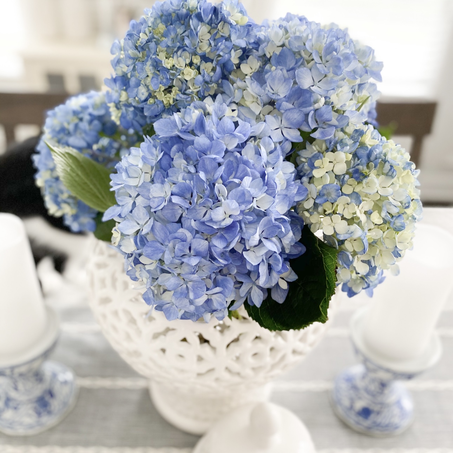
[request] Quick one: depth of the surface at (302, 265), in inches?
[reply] 19.7
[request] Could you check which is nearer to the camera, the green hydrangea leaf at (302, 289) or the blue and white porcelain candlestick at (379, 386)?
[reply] green hydrangea leaf
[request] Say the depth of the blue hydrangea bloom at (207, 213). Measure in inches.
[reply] 17.0
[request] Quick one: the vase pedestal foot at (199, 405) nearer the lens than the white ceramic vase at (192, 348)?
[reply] No.
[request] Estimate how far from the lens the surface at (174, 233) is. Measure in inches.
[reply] 17.1
